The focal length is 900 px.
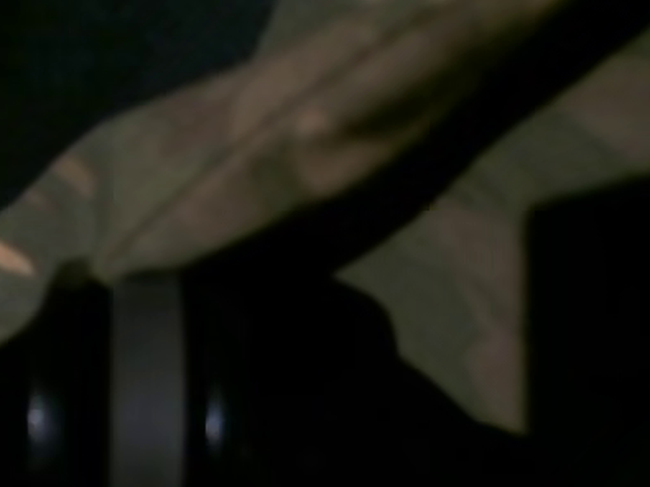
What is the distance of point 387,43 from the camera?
0.351 feet

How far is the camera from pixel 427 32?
10.5 cm

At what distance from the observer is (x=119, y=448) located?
0.09 meters

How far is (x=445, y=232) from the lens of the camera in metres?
0.11

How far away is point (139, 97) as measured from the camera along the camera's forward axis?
0.14 m

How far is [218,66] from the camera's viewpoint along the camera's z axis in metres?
0.13

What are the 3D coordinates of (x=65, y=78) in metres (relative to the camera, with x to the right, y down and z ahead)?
(-0.046, -0.029, 0.158)

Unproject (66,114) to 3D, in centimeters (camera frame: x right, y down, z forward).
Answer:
(-4.5, -2.3, 15.6)

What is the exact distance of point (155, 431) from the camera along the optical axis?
3.42 inches

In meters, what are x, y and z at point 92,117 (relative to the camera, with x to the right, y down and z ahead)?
(-0.039, -0.021, 0.150)

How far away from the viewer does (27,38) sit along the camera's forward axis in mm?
167

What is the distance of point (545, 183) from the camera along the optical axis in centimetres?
10.2
